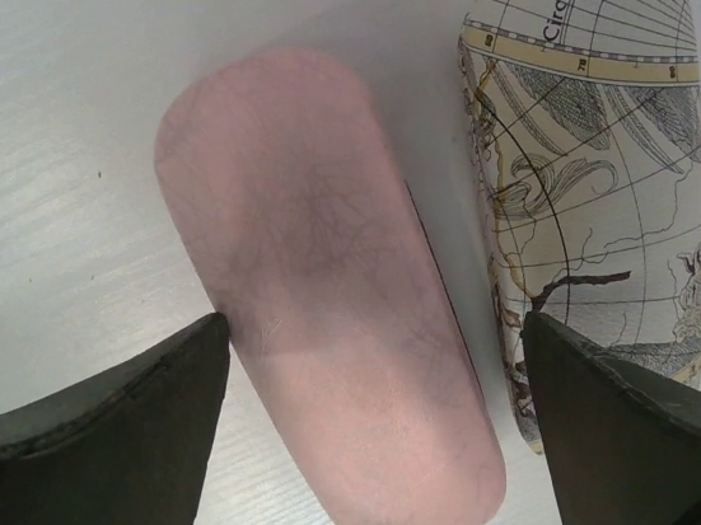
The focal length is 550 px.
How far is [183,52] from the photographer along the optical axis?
154mm

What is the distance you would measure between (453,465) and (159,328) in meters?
0.101

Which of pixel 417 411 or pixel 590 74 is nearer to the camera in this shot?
pixel 590 74

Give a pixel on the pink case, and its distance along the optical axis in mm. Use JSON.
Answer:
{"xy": [323, 271], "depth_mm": 145}

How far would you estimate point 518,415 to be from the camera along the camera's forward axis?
0.579ft

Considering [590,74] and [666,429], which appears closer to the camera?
[666,429]

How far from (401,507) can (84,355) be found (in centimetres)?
11.0

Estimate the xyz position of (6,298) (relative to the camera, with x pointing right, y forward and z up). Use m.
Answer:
(-0.103, 0.170, -0.011)

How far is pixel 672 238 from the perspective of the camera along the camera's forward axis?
0.472ft

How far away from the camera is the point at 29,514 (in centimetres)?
6.8

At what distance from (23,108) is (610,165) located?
158 mm

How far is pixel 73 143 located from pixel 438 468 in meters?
0.142

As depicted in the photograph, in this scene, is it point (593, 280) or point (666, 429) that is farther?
point (593, 280)

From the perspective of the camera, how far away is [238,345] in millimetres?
157

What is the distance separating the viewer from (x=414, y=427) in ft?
0.520

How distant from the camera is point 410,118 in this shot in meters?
0.165

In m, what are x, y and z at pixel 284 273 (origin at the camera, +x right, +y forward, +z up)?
(-0.017, 0.146, -0.003)

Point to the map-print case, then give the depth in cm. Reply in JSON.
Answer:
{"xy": [602, 183], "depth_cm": 13.9}

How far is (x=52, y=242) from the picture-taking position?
0.546 ft
